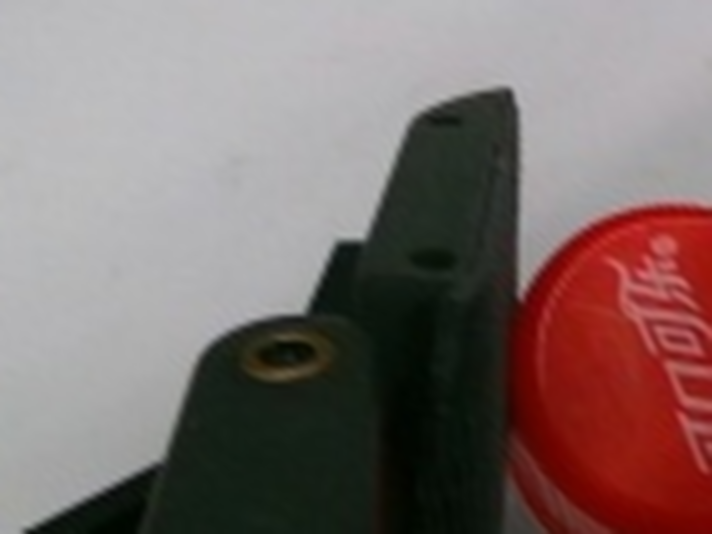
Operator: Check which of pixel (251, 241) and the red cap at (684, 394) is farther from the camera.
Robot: The more distant is pixel (251, 241).
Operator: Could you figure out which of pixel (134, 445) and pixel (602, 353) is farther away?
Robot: The more distant is pixel (134, 445).
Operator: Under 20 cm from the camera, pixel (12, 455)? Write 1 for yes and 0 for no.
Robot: 0
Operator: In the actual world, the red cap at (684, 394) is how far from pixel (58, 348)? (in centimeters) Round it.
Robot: It comes to 23 cm.
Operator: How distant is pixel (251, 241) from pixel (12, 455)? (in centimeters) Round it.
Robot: About 8 cm, straight-line.
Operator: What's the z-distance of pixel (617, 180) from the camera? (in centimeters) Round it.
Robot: Maybe 32 cm.
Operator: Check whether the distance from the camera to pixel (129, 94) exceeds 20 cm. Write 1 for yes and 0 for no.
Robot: 1
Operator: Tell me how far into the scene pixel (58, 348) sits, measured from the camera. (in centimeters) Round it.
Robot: Estimated at 30 cm.
